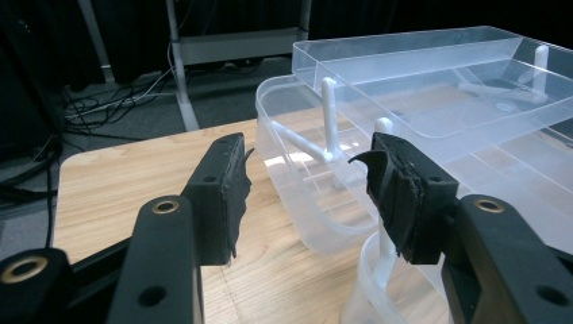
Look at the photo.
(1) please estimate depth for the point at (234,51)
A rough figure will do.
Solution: Approx. 67 in.
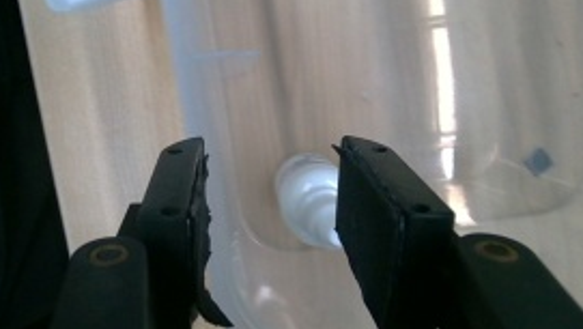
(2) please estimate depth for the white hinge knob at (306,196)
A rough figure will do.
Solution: Approx. 9 in.
